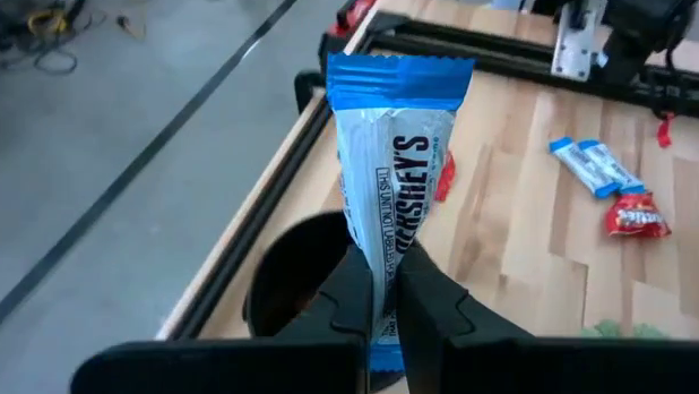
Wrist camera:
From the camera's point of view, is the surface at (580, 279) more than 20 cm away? Yes
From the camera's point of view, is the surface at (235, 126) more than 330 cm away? No
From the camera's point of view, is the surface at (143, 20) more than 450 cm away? No
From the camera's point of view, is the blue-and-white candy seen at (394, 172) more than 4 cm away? Yes
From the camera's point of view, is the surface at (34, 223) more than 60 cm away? Yes
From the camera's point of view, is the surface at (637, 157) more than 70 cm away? No
